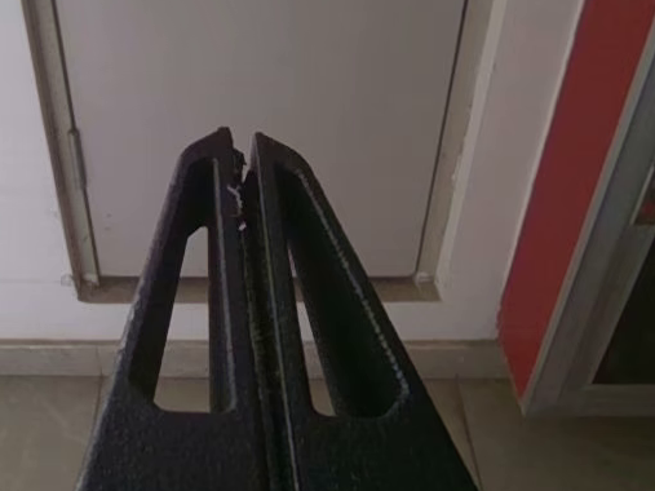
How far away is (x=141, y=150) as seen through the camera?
1129 mm

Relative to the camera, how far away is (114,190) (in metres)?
1.172

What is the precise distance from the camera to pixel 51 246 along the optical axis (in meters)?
1.191

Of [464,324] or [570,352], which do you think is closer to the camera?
[570,352]

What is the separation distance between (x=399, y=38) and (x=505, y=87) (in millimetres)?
141

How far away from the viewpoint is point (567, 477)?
4.363 ft

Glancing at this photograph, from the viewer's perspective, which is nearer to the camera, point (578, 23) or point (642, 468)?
point (578, 23)

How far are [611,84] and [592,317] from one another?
299mm

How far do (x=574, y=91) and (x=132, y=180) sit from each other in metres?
0.577

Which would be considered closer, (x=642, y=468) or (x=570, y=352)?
(x=570, y=352)

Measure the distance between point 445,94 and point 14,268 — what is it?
66.3cm

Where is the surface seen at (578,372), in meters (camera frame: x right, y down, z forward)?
(0.311, 0.161, 1.172)

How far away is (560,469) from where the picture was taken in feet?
4.391

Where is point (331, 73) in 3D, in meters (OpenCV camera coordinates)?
(0.000, -0.219, 1.076)

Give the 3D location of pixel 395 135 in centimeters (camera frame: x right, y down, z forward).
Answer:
(8.4, -14.8, 115.1)

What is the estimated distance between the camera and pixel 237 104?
1.092 meters

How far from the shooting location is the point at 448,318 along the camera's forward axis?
136.1 cm

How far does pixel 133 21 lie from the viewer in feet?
3.253

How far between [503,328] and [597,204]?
373mm

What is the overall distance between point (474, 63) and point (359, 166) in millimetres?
206

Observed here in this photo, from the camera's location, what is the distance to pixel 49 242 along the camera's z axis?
118.3cm

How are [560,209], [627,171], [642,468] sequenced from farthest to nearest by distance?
1. [642,468]
2. [560,209]
3. [627,171]

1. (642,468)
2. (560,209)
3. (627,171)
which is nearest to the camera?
(627,171)
